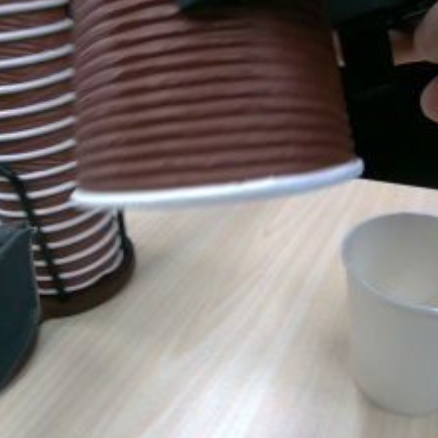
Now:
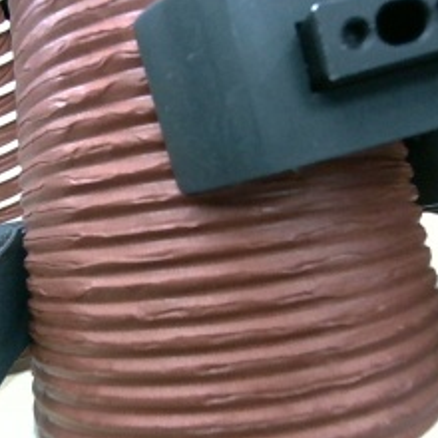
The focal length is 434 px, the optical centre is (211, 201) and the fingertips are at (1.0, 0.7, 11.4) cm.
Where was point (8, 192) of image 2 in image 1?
[68, 157]
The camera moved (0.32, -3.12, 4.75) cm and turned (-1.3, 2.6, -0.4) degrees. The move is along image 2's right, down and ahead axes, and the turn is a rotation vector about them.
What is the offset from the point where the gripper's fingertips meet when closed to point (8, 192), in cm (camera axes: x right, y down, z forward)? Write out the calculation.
Same point in image 1: (68, 157)
Lens distortion: small
With the camera's turn undone = (68, 157) rotated by (1.3, -2.6, 0.4) degrees = (46, 145)
Disparity in y = 145 - 192 = -47 px
Pixels from centre = 145 - 201 = -56 px
Depth = (focal length * move down - pixels from centre * move ahead) / disparity = (434 * (-3.12) - (-56) * 4.75) / (-47) = (-1354.08 - (-266)) / (-47) = -1088.08 / (-47) = 23.2 cm
Right of the camera = (x - centre x) * depth / focal length = (8 - 211) * 23.2 / 434 = -10.9 cm
Down from the camera = (y - centre y) * depth / focal length = (192 - 201) * 23.2 / 434 = -0.5 cm
Offset = (right, down, depth) - fingertips = (-10.9, -0.5, 23.2) - (1.0, 0.7, 11.4) = (-11.9, -1.2, 11.8) cm
Is that point where the fingertips would close? no
